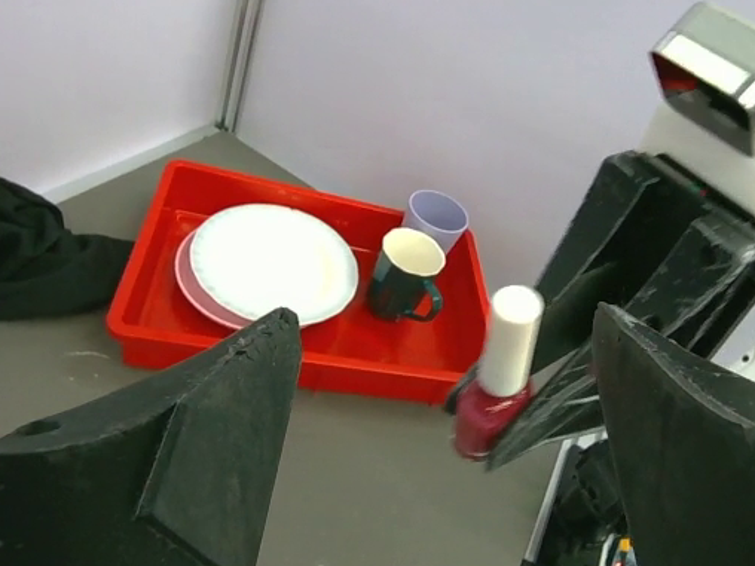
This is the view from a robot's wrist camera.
Which of the two, the dark mug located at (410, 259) or the white cap located at (503, 373), is wider in reality? -> The dark mug.
Considering only the image's vertical axis, to reach the red tray located at (427, 348), which way does the dark mug need to move? -> Down.
To get the lilac cup over to the white plate located at (262, 257), would it have to go right or left in the image? -> Left.
Which way in the image, up or down, should the robot move the pink plate located at (199, 299) to put it at the lilac cup? -> Up.
